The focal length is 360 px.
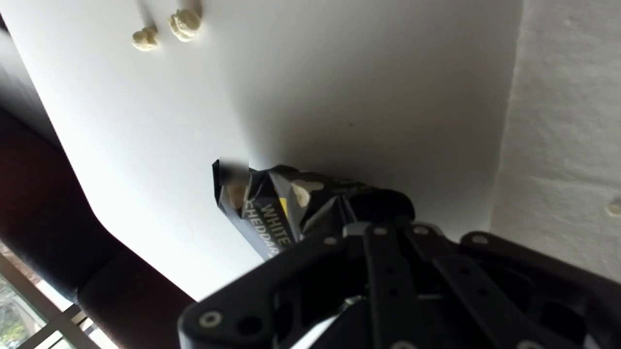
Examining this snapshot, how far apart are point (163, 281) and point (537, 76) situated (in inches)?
45.21

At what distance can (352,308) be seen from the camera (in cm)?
9.2

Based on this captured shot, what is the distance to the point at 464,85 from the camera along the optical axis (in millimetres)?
155

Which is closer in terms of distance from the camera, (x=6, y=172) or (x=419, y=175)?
(x=419, y=175)

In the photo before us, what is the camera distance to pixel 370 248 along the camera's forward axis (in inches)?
4.45

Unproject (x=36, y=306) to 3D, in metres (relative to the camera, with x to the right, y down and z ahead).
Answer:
(-0.928, 0.439, 1.198)

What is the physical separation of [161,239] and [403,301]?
1.560 ft

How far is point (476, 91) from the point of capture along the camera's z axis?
0.505 feet

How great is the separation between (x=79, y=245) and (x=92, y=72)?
3.286 feet

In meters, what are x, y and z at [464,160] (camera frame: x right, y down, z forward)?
(0.074, -0.007, 0.174)

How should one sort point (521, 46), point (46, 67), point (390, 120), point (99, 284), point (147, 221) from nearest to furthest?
point (521, 46), point (390, 120), point (46, 67), point (147, 221), point (99, 284)

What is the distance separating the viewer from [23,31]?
0.376 meters

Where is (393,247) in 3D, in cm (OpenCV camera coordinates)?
(2.6, 2.3, 11.4)

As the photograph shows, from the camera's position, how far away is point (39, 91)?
0.445 metres

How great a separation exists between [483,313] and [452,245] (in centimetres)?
4.7

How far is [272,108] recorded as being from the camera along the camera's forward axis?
22.9 centimetres

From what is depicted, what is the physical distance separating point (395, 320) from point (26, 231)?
1.426 metres

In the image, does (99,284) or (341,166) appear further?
(99,284)

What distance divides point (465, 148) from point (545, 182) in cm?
3.6

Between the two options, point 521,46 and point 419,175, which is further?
point 419,175

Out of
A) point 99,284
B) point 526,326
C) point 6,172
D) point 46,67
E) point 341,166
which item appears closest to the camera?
point 526,326

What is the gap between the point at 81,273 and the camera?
1079 mm

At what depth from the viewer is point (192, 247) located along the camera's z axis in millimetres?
444
